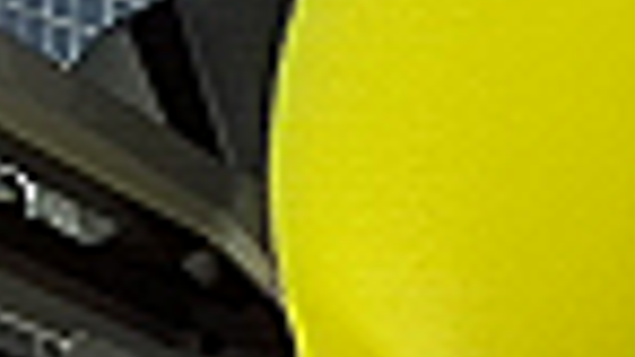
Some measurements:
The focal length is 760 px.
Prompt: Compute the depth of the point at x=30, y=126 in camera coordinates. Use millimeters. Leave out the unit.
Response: 253

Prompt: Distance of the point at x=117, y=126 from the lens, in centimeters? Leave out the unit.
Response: 27.2

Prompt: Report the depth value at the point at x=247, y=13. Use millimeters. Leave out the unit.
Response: 510

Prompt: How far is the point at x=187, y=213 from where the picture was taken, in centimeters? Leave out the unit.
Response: 27.7

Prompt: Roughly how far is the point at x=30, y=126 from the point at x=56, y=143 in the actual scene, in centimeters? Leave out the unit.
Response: 1.0

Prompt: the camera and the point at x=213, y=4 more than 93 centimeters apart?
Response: No.

